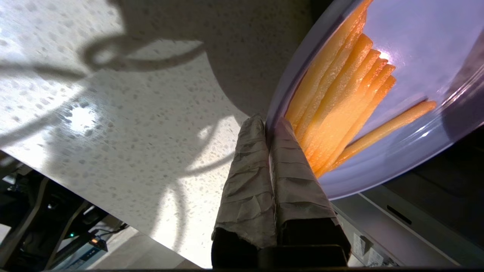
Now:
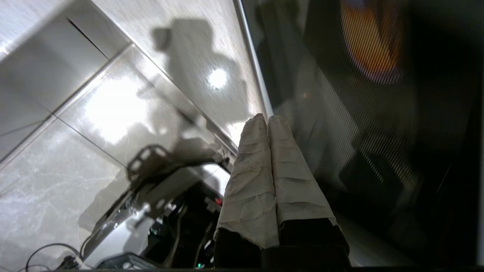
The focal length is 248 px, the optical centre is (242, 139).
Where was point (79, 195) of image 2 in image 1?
out of view
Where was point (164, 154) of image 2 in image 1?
hidden
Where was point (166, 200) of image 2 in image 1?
hidden
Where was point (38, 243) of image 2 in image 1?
out of view
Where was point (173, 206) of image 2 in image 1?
hidden
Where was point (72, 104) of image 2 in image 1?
out of view
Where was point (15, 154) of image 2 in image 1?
out of view
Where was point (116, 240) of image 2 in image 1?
out of view
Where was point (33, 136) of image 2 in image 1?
out of view
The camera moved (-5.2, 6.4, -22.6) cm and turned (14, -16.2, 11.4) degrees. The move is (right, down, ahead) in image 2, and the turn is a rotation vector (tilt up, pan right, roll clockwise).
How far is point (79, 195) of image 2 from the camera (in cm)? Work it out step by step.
Match in image 1: out of view, so can't triangulate
Depth ≈ 112.6 cm
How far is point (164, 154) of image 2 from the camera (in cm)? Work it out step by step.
Match in image 1: hidden, so can't triangulate
Depth ≈ 121.3 cm
